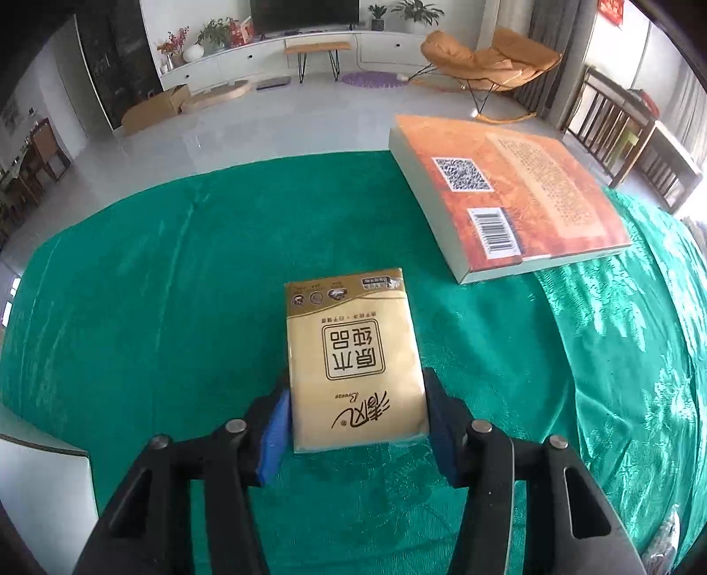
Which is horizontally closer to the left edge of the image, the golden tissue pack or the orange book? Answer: the golden tissue pack
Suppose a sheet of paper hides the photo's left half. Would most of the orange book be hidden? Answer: no
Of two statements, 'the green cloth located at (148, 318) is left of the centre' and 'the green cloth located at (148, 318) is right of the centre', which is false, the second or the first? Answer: the second
